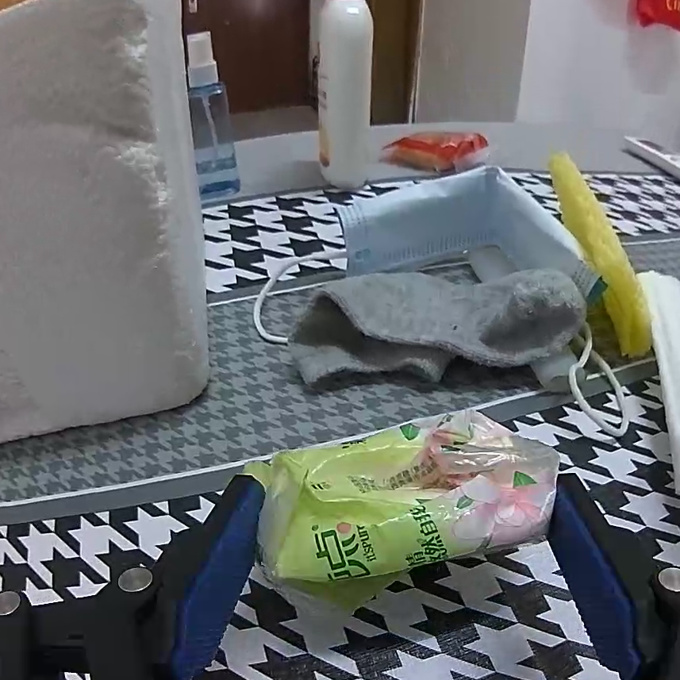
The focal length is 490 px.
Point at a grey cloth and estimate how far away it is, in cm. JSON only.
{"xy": [380, 320], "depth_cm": 19.8}
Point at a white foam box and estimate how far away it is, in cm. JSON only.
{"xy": [9, 320], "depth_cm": 12.8}
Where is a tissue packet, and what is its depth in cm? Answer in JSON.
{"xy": [358, 514], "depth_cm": 9.9}
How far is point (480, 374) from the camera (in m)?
0.210
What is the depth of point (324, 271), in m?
0.265
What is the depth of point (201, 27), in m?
2.758
